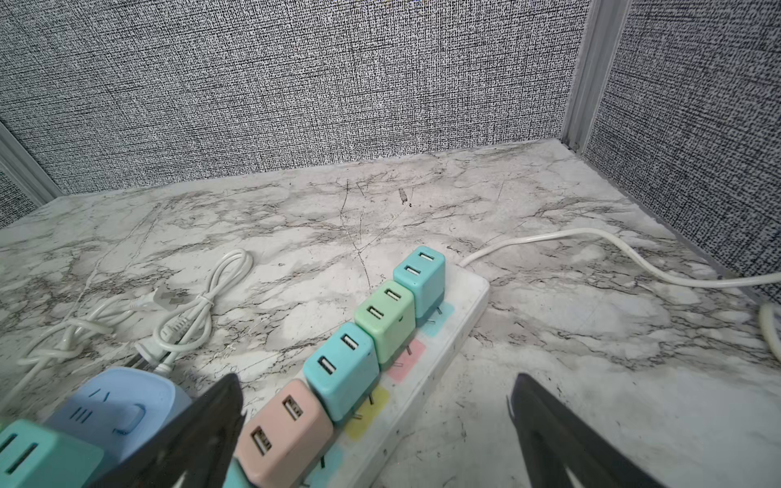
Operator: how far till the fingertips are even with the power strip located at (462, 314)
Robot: 11.5 cm.
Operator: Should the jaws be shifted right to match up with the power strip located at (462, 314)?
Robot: Yes.
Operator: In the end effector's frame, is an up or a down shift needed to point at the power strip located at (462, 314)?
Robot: Down.
